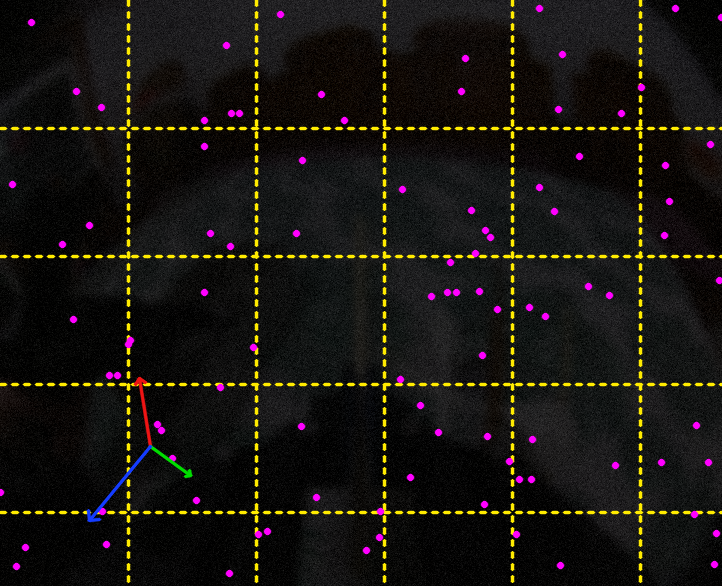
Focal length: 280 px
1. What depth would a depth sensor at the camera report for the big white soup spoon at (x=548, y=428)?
About 5.4 inches
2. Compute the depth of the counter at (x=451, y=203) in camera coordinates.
About 15.6 inches
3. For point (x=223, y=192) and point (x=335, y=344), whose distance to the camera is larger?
Point (x=223, y=192)
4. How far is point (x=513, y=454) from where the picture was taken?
About 2.5 inches
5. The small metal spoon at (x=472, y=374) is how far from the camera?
About 7.8 inches
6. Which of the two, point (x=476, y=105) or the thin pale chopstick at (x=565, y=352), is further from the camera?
Point (x=476, y=105)
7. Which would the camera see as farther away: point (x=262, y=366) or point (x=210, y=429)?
Point (x=262, y=366)
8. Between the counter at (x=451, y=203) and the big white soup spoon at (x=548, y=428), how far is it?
About 13.9 inches
